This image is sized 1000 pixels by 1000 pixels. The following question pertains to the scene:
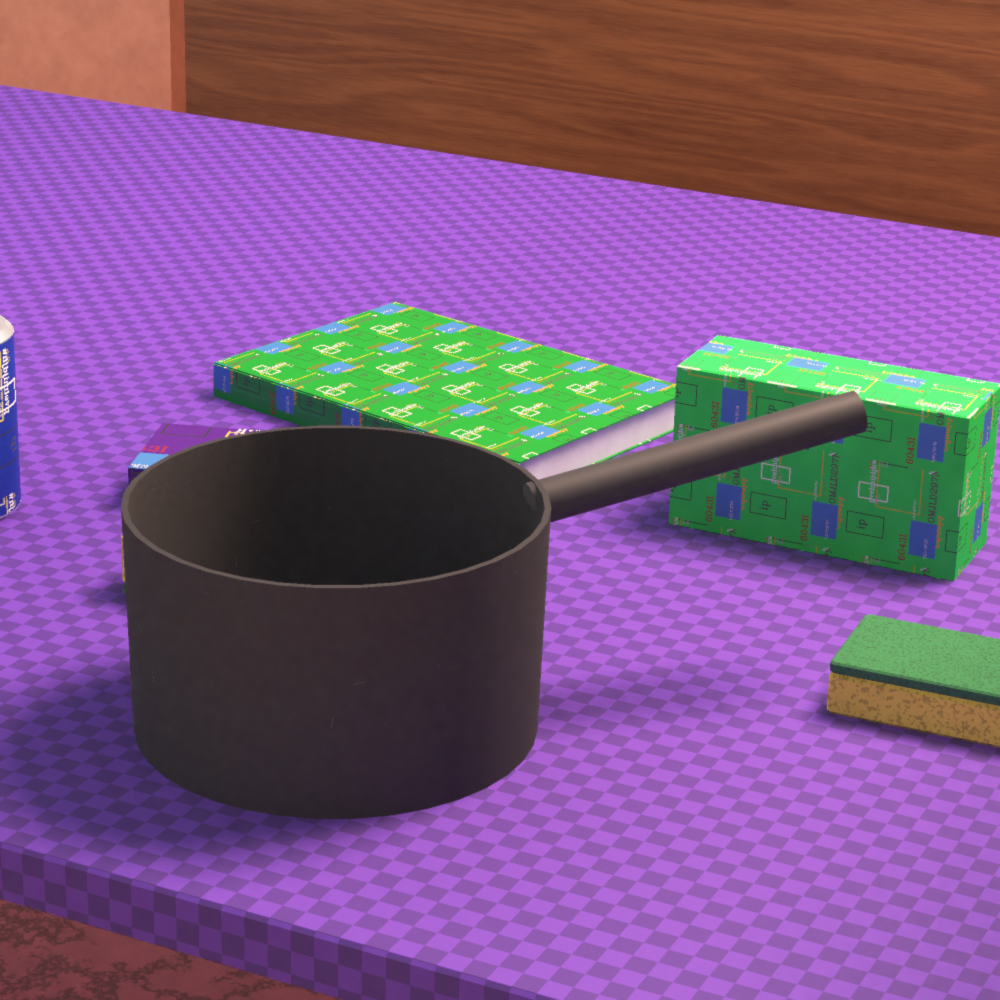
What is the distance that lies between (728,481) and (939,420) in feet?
0.430

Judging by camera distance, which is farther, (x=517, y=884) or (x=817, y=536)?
(x=817, y=536)

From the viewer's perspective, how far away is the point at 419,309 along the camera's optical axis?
73.09 inches

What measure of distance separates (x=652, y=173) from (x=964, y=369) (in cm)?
240.4

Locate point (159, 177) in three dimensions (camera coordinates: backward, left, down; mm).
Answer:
(-2224, 273, -258)

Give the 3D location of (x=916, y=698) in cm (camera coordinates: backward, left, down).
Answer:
(-133.8, -20.1, 9.6)

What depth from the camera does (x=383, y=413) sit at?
1671mm

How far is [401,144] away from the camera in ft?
14.387

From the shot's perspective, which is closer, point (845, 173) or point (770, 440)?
point (770, 440)

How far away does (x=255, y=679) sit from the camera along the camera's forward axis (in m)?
1.228

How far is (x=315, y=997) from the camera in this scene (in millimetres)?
2437

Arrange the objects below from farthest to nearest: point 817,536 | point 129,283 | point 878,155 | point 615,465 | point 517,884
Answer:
point 878,155, point 129,283, point 817,536, point 615,465, point 517,884

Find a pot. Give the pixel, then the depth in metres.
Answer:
(368, 655), 1.219 metres

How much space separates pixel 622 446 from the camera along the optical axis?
1.682 metres

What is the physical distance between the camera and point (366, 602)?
1.209 metres

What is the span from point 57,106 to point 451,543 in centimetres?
115.7

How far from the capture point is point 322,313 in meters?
1.916

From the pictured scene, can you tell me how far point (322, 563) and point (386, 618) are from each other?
0.202 meters
